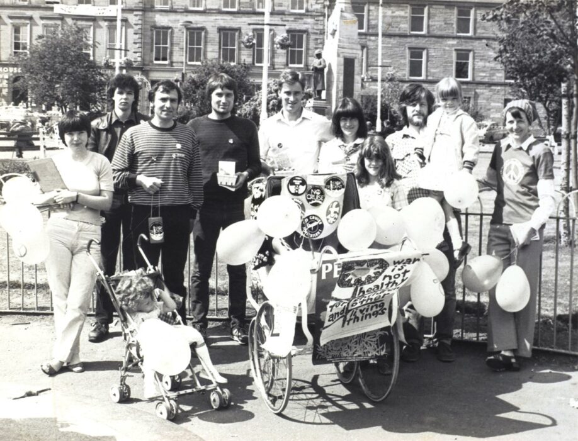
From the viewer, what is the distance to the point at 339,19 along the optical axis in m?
26.1

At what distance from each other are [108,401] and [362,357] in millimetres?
1720

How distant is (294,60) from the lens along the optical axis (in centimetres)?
5625

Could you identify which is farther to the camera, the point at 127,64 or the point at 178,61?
the point at 178,61

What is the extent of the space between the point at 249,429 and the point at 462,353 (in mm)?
2305

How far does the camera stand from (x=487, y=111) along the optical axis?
5959cm

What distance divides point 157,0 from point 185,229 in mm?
53806

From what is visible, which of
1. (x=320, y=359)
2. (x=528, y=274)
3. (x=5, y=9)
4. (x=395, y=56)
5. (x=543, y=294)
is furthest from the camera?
(x=395, y=56)

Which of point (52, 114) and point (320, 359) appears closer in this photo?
point (320, 359)

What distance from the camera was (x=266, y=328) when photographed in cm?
504

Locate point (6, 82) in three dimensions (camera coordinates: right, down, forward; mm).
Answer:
(-16471, -8042, 44656)

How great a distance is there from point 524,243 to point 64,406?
3408 mm

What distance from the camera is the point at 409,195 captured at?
5898mm

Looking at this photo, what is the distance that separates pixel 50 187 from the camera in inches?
225

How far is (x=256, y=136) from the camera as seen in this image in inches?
255

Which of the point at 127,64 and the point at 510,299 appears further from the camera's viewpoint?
the point at 127,64

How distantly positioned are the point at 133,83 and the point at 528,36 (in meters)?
8.30

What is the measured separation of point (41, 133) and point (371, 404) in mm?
19734

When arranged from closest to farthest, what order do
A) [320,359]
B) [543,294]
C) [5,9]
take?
[320,359] → [543,294] → [5,9]

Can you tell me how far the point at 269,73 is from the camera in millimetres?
56156

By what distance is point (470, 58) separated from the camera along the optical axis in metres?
59.1

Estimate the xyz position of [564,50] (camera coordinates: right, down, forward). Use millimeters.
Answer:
(4298, -2662, 11945)

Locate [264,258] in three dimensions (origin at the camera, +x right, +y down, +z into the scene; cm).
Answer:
(-16, 25, 517)
